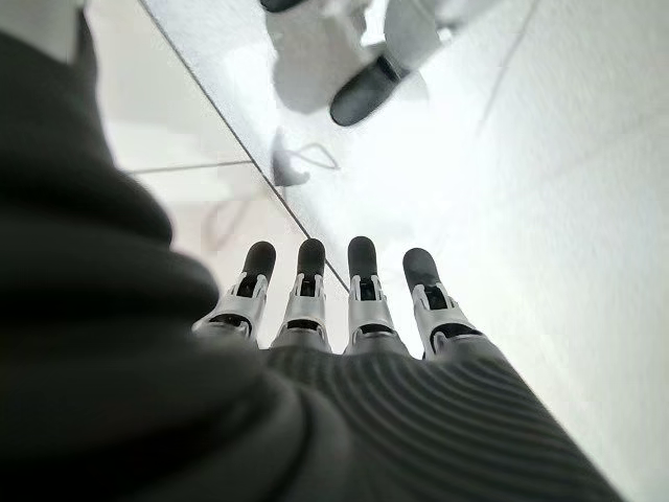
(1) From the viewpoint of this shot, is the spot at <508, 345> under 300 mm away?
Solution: no
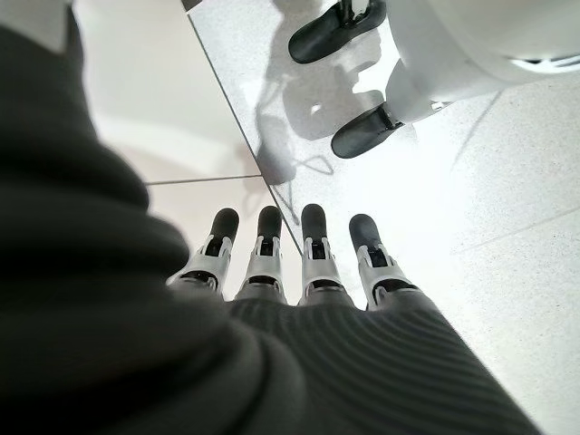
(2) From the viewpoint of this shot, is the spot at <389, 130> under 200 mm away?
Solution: no
